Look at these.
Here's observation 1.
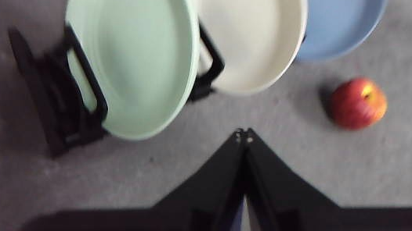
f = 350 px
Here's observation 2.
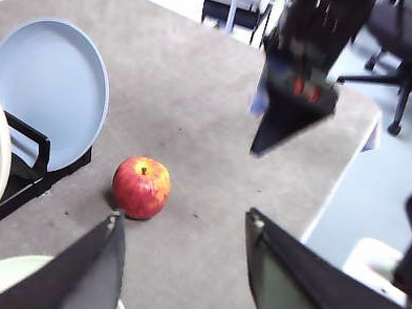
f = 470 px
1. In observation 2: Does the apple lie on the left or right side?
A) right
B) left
B)
